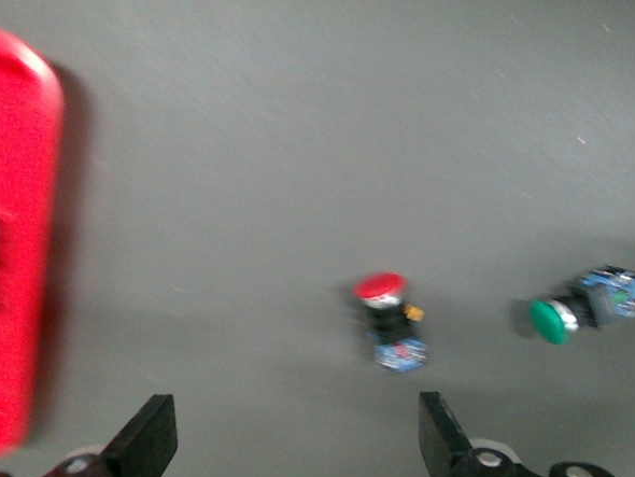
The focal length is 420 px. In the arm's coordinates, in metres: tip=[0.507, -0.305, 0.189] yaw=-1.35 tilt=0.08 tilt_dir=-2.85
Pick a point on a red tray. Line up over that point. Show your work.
Red tray: pixel (18, 90)
Where the gripper would land: (311, 300)
Gap right in the picture ≈ -0.218 m
Gap up in the picture ≈ 0.170 m
Picture right, in the arm's axes = (cos(yaw), sin(yaw)) = (cos(-1.35), sin(-1.35)) = (0.219, -0.976)
Picture up, in the arm's axes = (-sin(yaw), cos(yaw)) = (0.976, 0.219)
Move = gap right * picture right + gap up * picture up = -0.218 * (0.219, -0.976) + 0.170 * (0.976, 0.219) = (0.118, 0.250) m
Goal = tip + move = (0.507, -0.305) + (0.118, 0.250) = (0.625, -0.055) m
Length of the move = sqrt(0.118^2 + 0.250^2) = 0.276 m
Lined up already (within 0.02 m)? 0.276 >= 0.02, so no
